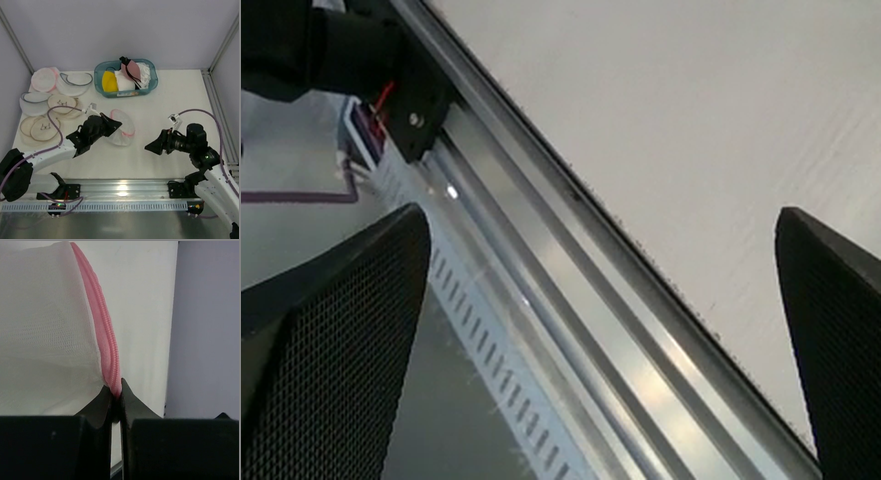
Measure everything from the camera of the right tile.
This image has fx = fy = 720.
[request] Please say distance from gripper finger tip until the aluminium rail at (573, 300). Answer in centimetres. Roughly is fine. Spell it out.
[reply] Twenty-five centimetres
